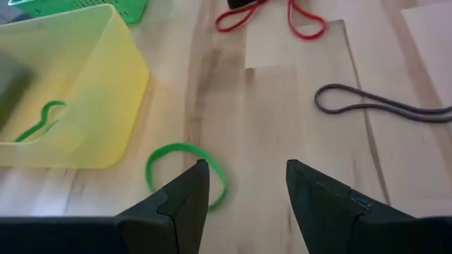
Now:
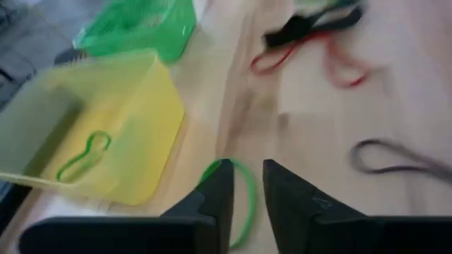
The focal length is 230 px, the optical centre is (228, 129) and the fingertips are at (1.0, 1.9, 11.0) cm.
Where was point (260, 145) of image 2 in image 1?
[230, 99]
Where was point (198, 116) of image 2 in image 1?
[165, 77]
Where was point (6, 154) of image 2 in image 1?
out of view
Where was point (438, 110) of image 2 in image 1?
[386, 55]
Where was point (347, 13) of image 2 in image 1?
out of view
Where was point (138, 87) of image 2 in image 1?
[96, 50]
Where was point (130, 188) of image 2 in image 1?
[96, 148]
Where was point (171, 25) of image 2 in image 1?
out of view
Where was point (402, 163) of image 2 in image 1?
[356, 102]
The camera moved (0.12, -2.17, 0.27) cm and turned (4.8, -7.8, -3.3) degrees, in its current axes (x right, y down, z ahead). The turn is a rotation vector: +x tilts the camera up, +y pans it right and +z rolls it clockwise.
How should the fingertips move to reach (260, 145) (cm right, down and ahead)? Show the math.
Match in image 1: (230, 99)
Lens distortion: small
Corrected for the turn = (230, 99) rotated by (-4.8, 7.8, 3.3) degrees = (263, 119)
Disparity in y = 119 - 145 = -26 px
Pixels from centre = 119 - 129 = -10 px
Depth = (focal length * move down - pixels from centre * move ahead) / disparity = (230 * (-2.17) - (-10) * 0.27) / (-26) = (-499.1 - (-2.7)) / (-26) = -496.4 / (-26) = 19.1 cm
Right of the camera = (x - centre x) * depth / focal length = (260 - 228) * 19.1 / 230 = 2.7 cm
Down from the camera = (y - centre y) * depth / focal length = (145 - 129) * 19.1 / 230 = 1.3 cm
From the fingertips = (right, down, depth) - fingertips = (2.7, 1.3, 19.1) - (1.0, 1.9, 11.0) = (1.7, -0.6, 8.1) cm
If I closed now, would that point be between the fingertips? no
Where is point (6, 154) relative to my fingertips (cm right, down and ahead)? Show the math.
Match in image 1: out of view, so can't triangulate
Depth: about 23.4 cm
Right of the camera: about -22.9 cm
Down from the camera: about 2.7 cm
From the fingertips = (right, down, depth) - fingertips = (-22.9, 2.7, 23.4) - (1.0, 1.9, 11.0) = (-23.9, 0.8, 12.4) cm
If I closed now, would that point be between the fingertips? no
